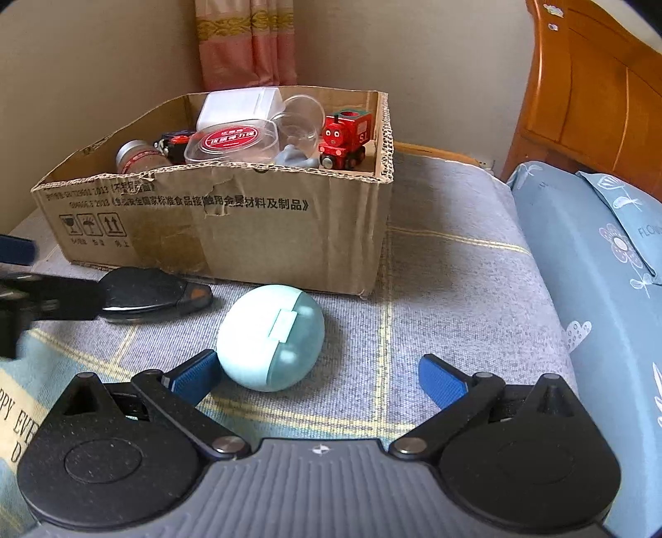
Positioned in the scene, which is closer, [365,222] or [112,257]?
[365,222]

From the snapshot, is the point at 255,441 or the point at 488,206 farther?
the point at 488,206

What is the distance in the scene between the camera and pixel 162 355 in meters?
0.153

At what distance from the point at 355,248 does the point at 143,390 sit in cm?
11.3

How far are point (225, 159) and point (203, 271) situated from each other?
0.278 ft

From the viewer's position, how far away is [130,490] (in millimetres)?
37

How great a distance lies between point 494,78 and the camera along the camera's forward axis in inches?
27.51

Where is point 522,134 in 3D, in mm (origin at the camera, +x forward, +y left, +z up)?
(670, -582, 431)

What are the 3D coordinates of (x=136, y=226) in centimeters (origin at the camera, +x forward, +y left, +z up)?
(16.0, 11.0, 3.5)

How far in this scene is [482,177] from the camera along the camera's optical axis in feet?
1.027

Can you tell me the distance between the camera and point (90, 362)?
14.4 centimetres

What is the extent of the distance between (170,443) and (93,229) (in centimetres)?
18.1

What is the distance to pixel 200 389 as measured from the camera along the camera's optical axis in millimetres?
110

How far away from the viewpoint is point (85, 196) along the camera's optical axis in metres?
0.145

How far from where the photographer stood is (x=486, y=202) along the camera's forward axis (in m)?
0.275

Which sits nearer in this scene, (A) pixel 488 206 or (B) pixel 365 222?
(B) pixel 365 222

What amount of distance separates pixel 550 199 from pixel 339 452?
0.756 metres
